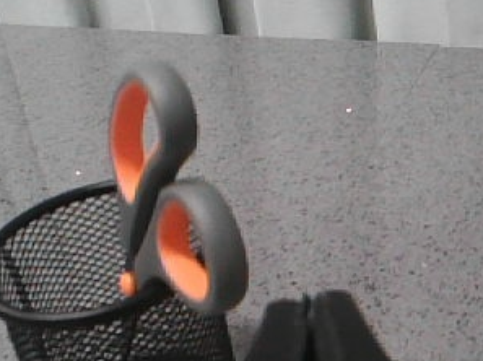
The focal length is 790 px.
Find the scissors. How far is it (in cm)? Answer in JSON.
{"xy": [179, 230], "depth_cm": 24.4}
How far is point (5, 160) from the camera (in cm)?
57.5
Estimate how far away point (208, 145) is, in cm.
56.6
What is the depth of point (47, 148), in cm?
58.5
